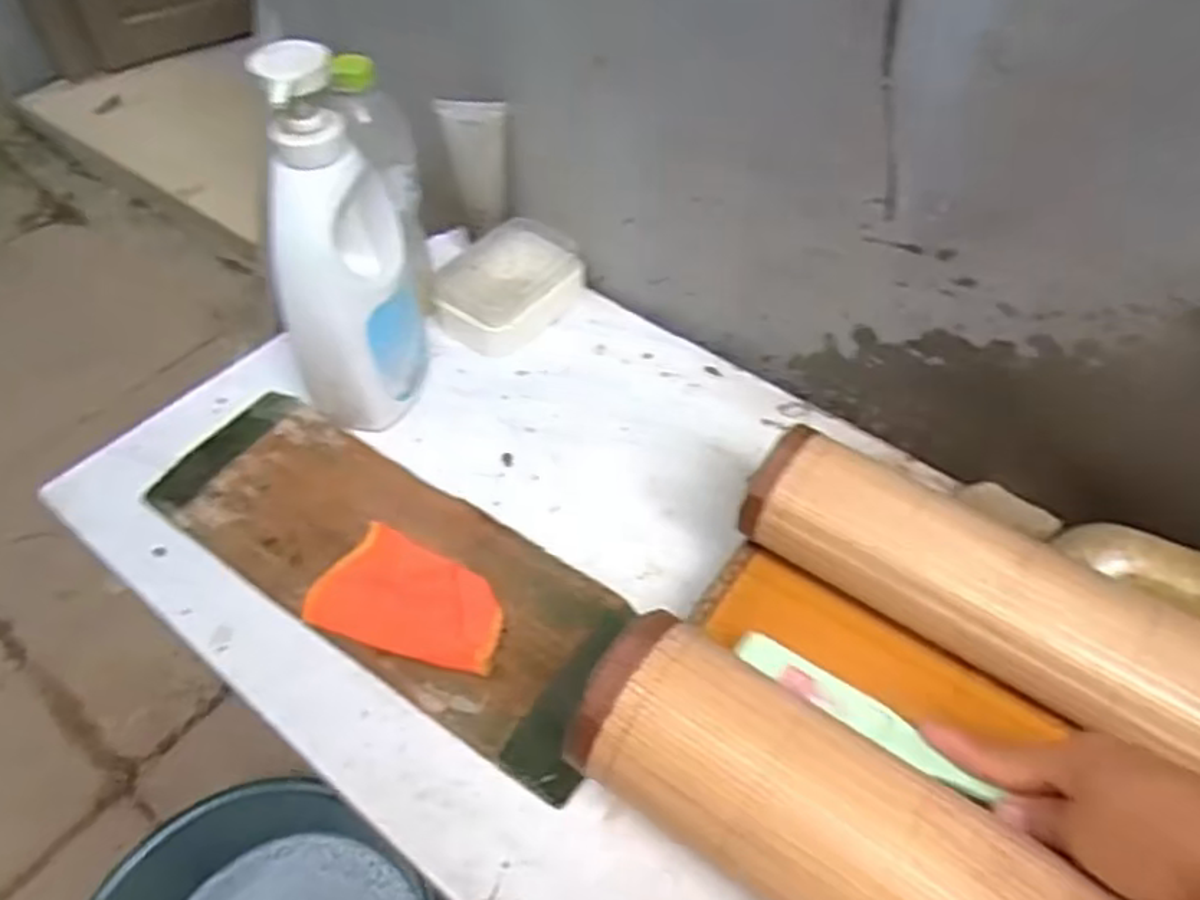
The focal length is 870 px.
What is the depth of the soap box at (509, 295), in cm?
78.9
